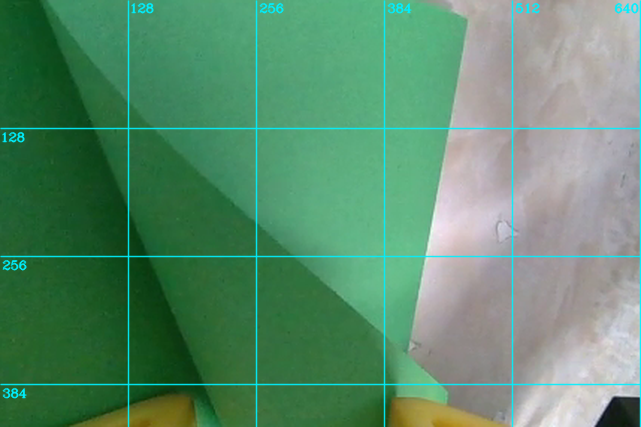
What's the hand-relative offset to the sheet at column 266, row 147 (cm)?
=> left by 0.4, up by 4.0 and forward by 2.0
